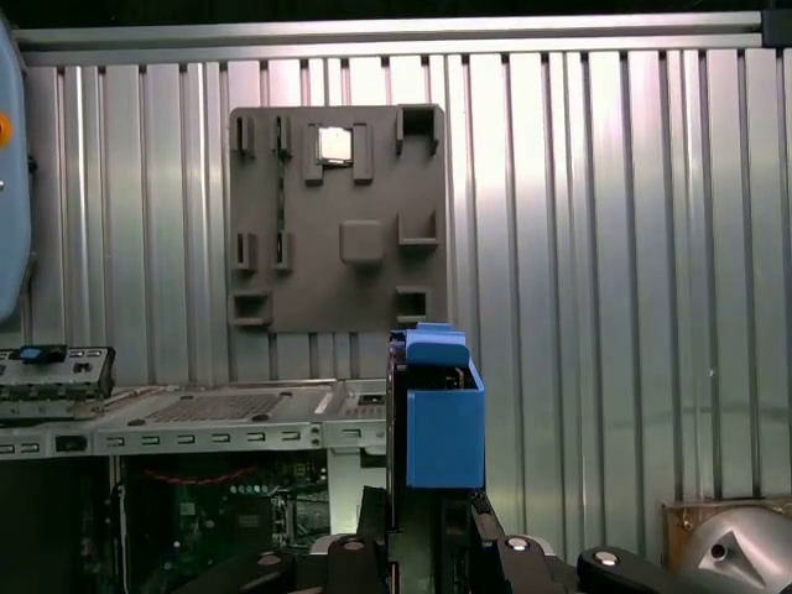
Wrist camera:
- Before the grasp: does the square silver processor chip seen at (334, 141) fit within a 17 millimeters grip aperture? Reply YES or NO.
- NO
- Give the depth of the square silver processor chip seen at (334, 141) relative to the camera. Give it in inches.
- It's roughly 18.1 inches from the lens.
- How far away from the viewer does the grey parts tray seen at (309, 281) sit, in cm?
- The grey parts tray seen at (309, 281) sits about 46.8 centimeters away.
